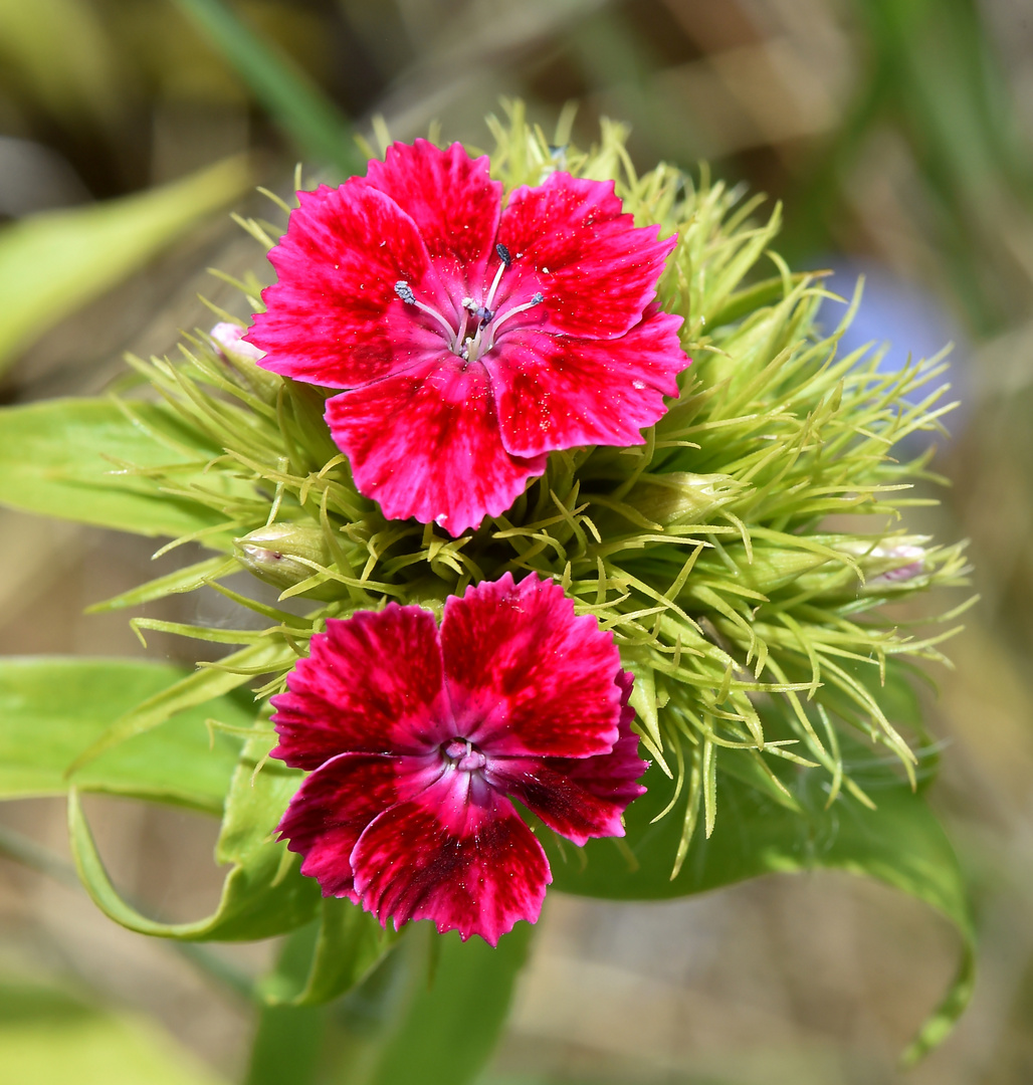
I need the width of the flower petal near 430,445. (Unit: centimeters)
~1.1 cm
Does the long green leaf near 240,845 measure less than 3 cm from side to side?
yes
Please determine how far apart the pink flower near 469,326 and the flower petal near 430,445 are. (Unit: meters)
~0.010 m
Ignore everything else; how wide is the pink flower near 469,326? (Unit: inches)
~1.0 in
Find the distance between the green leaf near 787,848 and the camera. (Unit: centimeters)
~10.9 cm
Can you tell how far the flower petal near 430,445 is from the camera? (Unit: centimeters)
~8.7 cm
